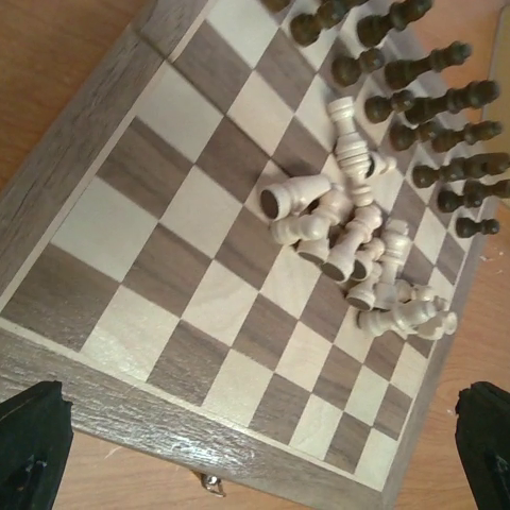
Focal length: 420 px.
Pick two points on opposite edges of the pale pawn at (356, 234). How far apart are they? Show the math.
Physical span ≈ 4.9 cm
Opposite edges: (331, 277), (375, 205)
Span in the image = sqrt((375 - 331)^2 + (277 - 205)^2) = 84 px
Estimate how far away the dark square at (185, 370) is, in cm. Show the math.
Physical span ≈ 3.0 cm
Opposite edges: (173, 395), (204, 333)
Span in the image = sqrt((204 - 173)^2 + (395 - 333)^2) = 69 px
Distance = focal length * physical span / span in the image = 420 * 3.0 / 69 = 18.3 cm
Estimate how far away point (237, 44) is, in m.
0.19
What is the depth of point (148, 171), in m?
0.17
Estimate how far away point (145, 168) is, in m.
0.17
